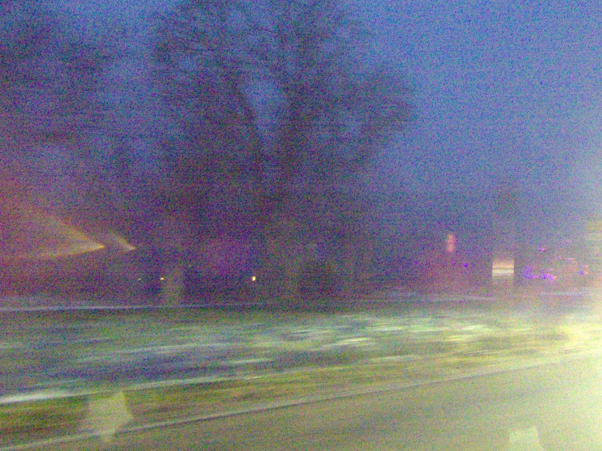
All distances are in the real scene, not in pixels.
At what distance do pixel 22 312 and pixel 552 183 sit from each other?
15212 millimetres

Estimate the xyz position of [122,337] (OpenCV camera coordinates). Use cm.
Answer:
(-298, 184, 872)

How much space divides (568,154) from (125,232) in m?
21.4

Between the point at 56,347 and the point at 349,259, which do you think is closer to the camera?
the point at 56,347

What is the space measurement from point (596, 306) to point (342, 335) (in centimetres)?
822

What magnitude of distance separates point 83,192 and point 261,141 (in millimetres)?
17426

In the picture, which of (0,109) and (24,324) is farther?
(0,109)

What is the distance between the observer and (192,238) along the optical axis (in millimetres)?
26743

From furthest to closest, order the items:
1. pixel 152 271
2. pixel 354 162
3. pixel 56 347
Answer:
pixel 354 162 → pixel 152 271 → pixel 56 347

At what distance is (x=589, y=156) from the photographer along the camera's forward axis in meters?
14.0

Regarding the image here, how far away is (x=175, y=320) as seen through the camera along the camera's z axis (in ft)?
36.2

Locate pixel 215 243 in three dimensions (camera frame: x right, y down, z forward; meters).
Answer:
(-3.76, 0.81, 22.94)

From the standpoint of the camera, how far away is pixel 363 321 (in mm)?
10015

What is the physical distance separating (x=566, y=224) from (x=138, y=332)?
1227cm

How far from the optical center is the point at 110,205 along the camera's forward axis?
90.6 ft

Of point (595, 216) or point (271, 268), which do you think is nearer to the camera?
point (595, 216)

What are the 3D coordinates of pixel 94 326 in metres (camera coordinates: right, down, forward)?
(-3.84, 1.84, 9.80)

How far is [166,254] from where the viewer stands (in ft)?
43.6

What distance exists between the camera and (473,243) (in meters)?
32.2

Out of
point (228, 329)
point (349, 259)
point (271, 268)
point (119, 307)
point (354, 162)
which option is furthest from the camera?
point (271, 268)

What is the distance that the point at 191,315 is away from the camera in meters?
11.7

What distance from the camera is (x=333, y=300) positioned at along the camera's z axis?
54.7ft

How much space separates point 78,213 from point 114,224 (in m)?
1.72
